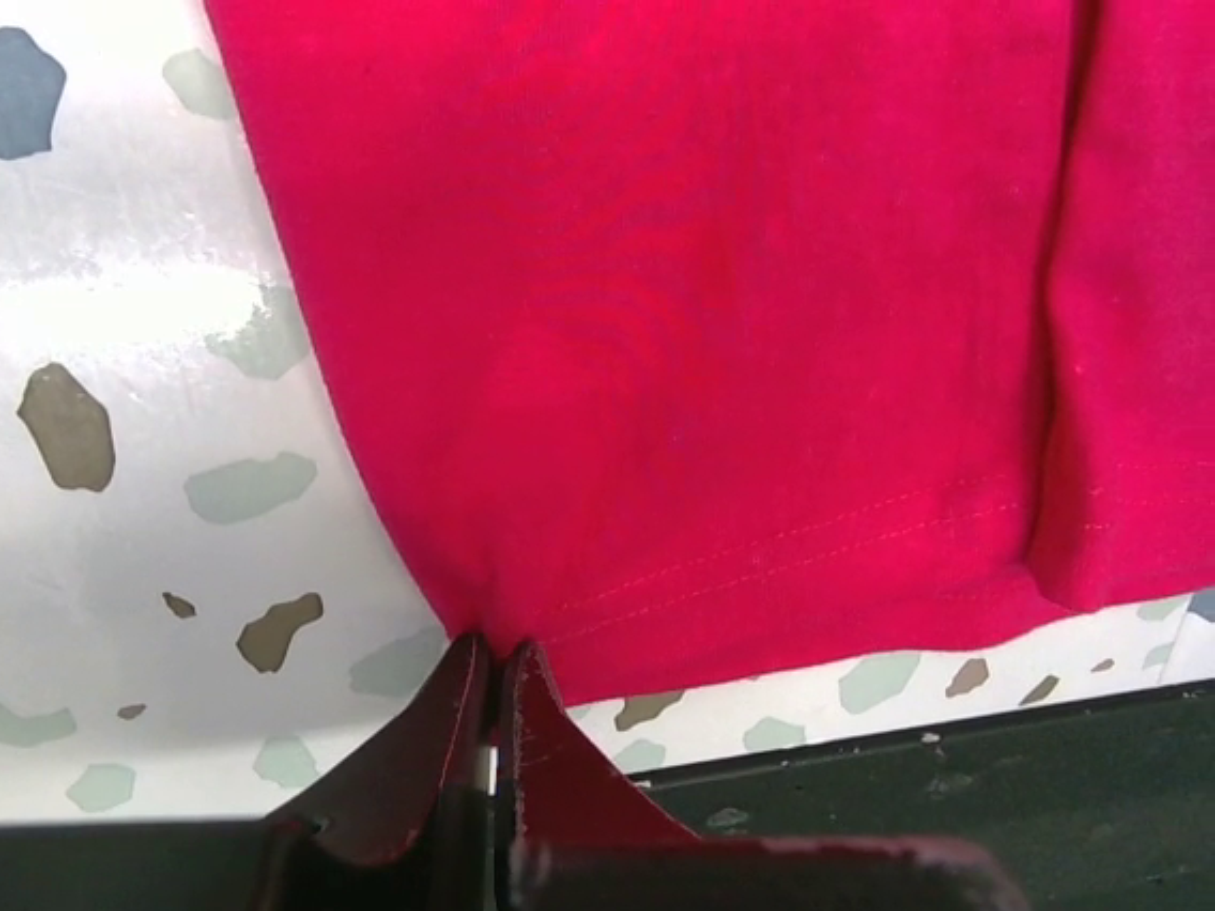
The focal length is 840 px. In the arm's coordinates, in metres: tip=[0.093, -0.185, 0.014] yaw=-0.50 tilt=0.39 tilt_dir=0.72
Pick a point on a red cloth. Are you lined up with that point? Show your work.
Red cloth: at (760, 336)
Going straight down, the gripper lands at: (495, 638)
Error right in the image ≈ 0.043 m
Error up in the image ≈ 0.055 m
Image right, in the arm's axes = (cos(yaw), sin(yaw)) = (cos(-0.50), sin(-0.50)) = (0.878, -0.479)
Image up, in the arm's axes = (-sin(yaw), cos(yaw)) = (0.479, 0.878)
Move = error right × image right + error up × image up = 0.043 × (0.878, -0.479) + 0.055 × (0.479, 0.878) = (0.064, 0.028) m
Goal = tip + move = (0.093, -0.185) + (0.064, 0.028) = (0.157, -0.157) m
Length of the move = √(0.064² + 0.028²) = 0.070 m
Lined up (within 0.02 m)? 0.070 ≥ 0.02, so no
